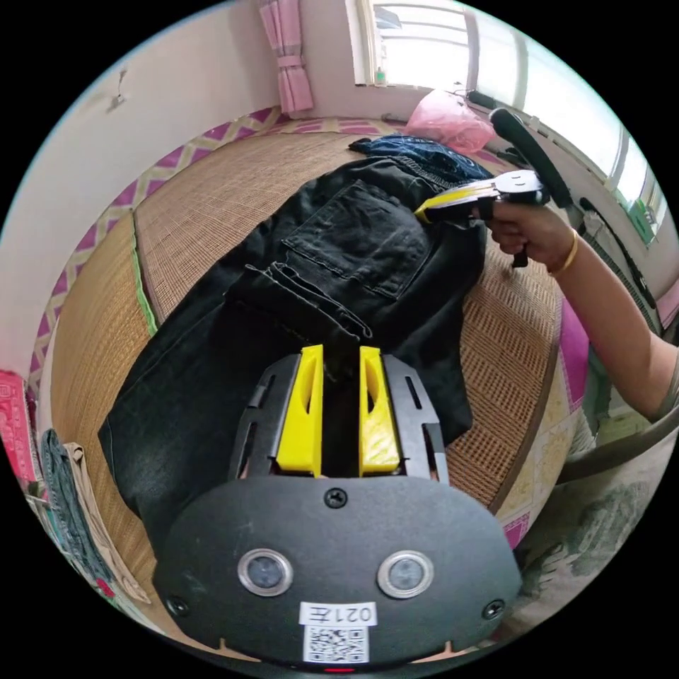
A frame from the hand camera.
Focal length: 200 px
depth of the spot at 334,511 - 1.7 in.
